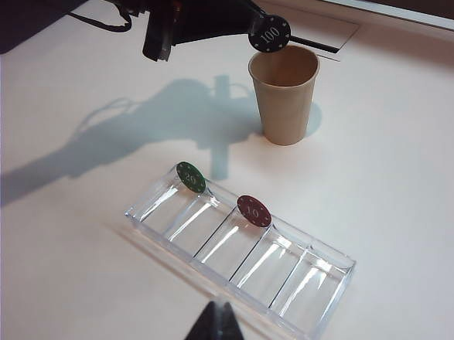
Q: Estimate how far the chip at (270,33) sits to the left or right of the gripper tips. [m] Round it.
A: Right 0.02 m.
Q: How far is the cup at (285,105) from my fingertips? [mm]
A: Around 284 mm.
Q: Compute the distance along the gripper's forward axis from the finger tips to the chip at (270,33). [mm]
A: Around 269 mm.
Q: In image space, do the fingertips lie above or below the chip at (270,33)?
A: Below.
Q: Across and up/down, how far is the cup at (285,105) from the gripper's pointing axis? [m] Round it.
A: Right 0.04 m; down 0.05 m.
